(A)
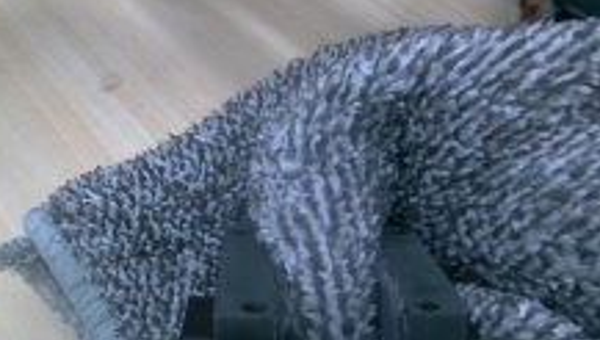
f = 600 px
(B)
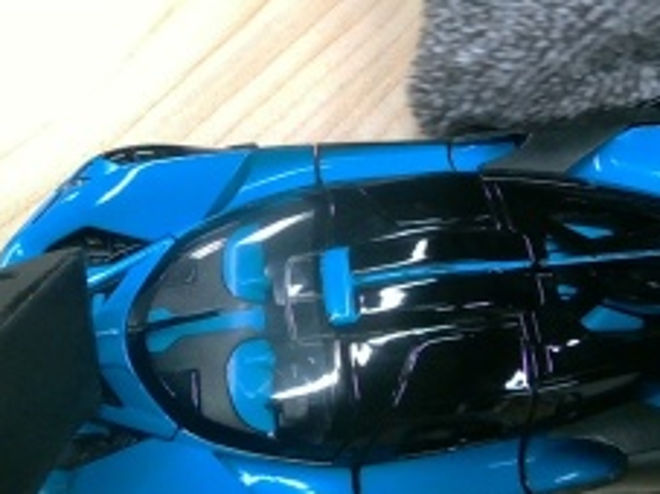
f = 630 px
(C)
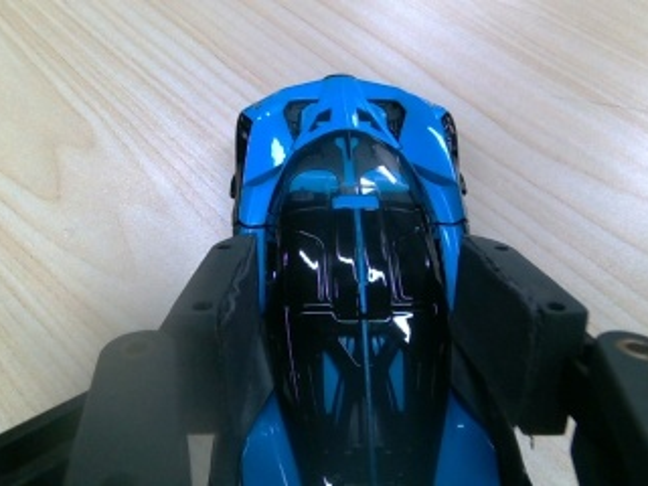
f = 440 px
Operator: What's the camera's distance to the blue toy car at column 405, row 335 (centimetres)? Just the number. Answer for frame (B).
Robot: 8.5
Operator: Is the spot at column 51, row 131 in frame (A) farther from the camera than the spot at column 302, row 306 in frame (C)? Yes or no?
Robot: Yes.
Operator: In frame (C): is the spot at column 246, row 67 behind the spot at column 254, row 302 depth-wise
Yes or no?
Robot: Yes.
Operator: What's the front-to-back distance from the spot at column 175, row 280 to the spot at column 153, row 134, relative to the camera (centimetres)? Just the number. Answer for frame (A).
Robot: 4.7
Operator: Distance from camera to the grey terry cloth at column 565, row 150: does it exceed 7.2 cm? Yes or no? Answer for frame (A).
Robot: Yes.
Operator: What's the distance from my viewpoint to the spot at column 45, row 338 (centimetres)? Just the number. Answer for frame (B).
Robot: 7.2
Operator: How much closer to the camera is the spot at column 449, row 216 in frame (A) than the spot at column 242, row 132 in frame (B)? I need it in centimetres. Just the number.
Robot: 4.5
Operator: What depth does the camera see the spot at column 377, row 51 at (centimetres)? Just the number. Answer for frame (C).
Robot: 17.8
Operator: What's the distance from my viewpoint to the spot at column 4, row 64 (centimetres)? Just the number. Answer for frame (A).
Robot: 16.6
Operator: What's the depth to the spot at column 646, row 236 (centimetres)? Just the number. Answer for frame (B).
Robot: 9.8
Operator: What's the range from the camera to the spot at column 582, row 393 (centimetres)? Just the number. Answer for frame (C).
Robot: 6.6
